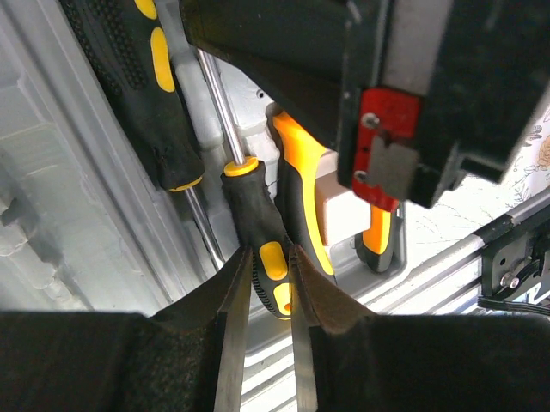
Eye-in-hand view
> How much does the wrist need to advance for the fingertips to be even with the black-and-yellow screwdriver at (x=253, y=202) (centimeters)?
0.7
> Am I, at my fingertips, closer than 5cm to the orange-handled pliers at (x=302, y=197)? (yes/no)
Yes.
> I need to line up with the black-and-yellow screwdriver at (x=253, y=202). How far sideways (centimeters)? Positive means right.
-0.5
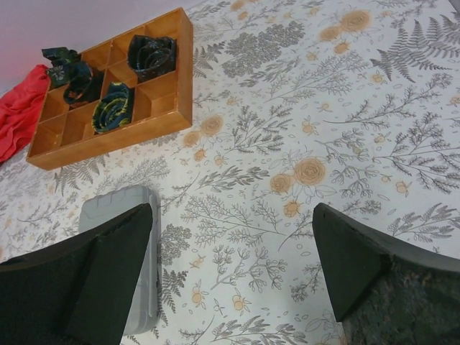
> How much does the wrist need to advance for the fingertips to be even with the case at (x=115, y=202) (centimeters)?
15.2
> I need to line up with the case at (x=115, y=202). How far sideways (centimeters)? Positive means right.
-17.2
